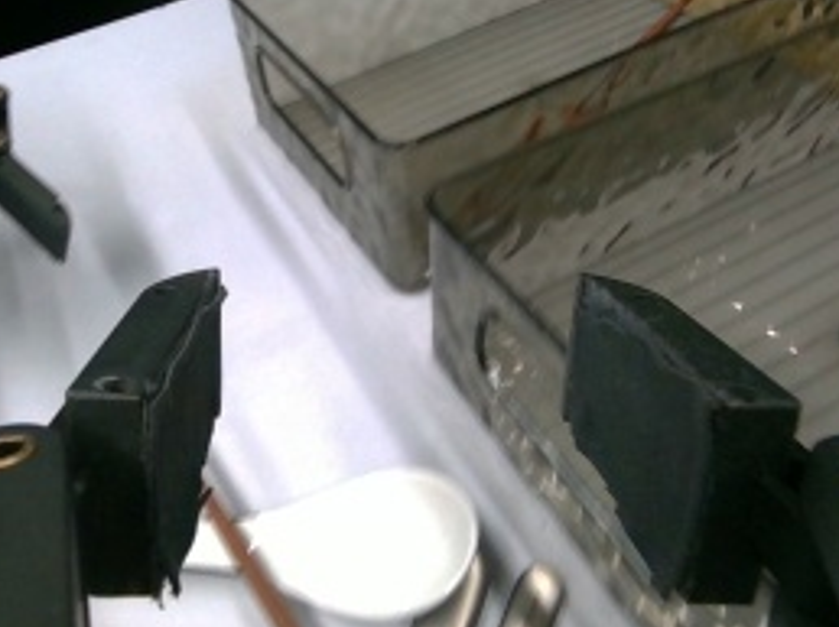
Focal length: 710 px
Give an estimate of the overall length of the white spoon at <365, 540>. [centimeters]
Looks like 6.0 cm.
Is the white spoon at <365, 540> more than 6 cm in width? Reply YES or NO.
NO
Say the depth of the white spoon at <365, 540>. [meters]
About 0.208 m.
